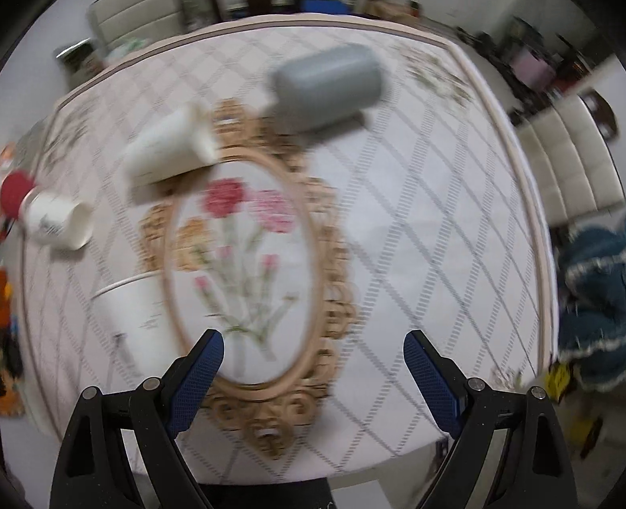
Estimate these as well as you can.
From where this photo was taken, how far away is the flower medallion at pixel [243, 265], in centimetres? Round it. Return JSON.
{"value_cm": 22}
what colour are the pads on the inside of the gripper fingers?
dark blue
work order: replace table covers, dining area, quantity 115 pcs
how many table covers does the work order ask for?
115 pcs
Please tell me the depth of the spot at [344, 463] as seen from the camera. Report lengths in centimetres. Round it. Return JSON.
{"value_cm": 20}
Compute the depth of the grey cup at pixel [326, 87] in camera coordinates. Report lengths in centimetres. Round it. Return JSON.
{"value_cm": 18}
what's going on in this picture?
a two-fingered gripper is held above a table covered with a diamond-patterned cloth with flowers in an ornate frame, and a few cups are sitting or lying on its left and far sides.
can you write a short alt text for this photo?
a gripper reaches over a table with several cups and a patterned cloth.
